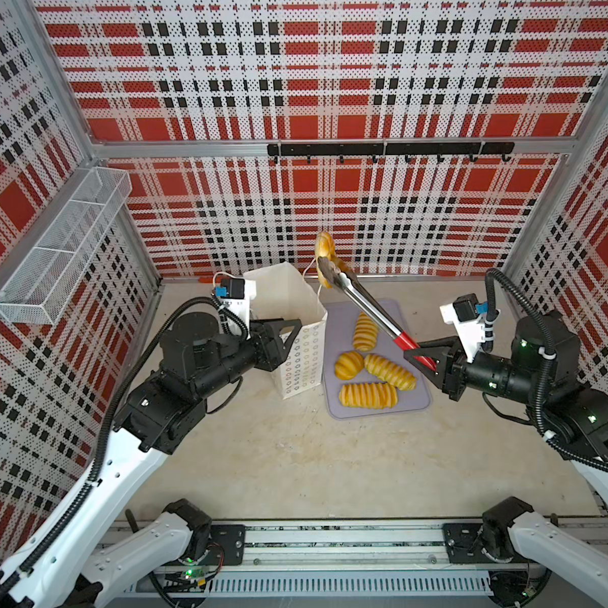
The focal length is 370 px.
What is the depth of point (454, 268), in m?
1.247
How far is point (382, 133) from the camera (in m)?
0.906
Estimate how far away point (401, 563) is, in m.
0.737
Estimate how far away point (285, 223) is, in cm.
112.4
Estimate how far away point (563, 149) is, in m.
0.912
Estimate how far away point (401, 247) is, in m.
1.214
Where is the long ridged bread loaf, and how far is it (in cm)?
(389, 372), 95.3 cm
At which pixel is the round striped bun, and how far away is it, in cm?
(348, 364), 97.8 cm
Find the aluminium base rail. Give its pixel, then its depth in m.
(278, 560), 0.741 m
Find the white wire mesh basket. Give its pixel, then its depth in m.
(39, 290), 0.696 m
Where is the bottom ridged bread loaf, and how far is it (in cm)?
(355, 395), 91.9 cm
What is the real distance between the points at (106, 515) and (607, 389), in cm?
100.8
